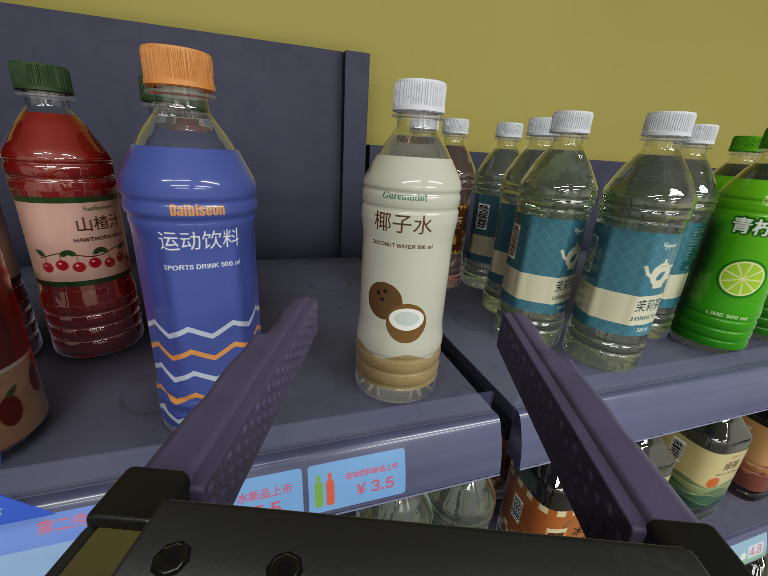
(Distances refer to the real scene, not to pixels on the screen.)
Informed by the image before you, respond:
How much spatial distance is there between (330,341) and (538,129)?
294mm

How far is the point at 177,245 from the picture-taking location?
18.7 cm

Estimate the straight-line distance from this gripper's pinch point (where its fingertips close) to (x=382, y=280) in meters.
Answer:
0.077

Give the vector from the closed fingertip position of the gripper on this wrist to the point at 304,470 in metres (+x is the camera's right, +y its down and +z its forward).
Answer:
(-0.058, 0.094, 0.056)

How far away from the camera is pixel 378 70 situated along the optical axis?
59.3 cm

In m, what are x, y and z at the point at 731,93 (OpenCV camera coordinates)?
(0.772, -0.432, 0.830)

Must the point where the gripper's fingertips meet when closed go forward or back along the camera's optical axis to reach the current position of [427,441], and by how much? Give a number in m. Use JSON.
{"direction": "forward", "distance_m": 0.081}

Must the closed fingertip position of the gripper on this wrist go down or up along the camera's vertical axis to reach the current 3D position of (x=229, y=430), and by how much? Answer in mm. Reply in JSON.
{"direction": "down", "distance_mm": 18}

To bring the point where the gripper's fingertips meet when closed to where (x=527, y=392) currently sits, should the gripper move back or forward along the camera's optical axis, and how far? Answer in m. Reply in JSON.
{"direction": "back", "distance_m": 0.041}

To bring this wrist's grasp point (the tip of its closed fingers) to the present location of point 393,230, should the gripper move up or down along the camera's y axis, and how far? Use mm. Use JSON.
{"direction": "up", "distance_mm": 50}

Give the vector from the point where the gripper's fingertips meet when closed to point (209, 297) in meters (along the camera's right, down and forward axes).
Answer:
(-0.105, -0.010, 0.035)

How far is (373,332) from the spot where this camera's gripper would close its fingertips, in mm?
93

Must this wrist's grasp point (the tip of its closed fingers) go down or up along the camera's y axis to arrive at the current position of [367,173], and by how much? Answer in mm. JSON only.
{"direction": "up", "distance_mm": 87}

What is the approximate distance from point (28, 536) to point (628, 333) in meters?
0.410

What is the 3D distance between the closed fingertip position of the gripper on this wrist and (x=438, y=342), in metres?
0.107

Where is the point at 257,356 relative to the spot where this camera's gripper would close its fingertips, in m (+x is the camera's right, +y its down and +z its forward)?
(-0.050, 0.006, -0.052)

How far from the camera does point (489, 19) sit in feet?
2.025

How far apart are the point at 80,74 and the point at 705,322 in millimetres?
748

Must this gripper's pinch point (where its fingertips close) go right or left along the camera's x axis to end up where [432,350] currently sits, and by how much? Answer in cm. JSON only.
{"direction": "right", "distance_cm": 2.4}

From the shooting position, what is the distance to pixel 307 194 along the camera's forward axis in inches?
22.76
